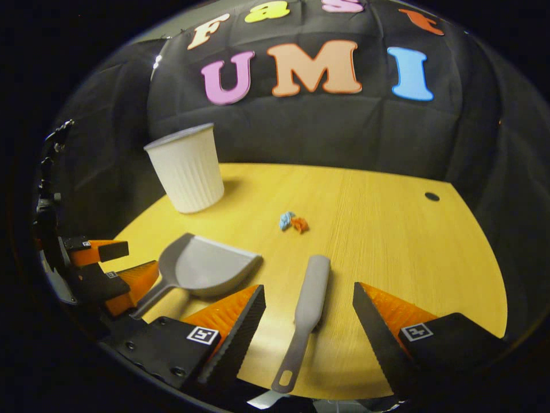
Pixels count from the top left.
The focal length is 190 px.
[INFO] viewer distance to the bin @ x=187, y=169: 40.2 centimeters
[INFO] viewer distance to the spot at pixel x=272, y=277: 27.7 centimeters
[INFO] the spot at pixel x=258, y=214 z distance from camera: 43.0 centimeters
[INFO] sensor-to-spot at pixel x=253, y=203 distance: 47.2 centimeters
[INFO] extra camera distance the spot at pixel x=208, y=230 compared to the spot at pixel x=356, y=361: 27.4 centimeters
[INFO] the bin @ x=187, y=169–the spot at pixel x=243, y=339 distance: 41.4 centimeters
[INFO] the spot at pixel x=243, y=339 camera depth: 8.1 centimeters
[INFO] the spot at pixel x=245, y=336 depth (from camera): 8.5 centimeters
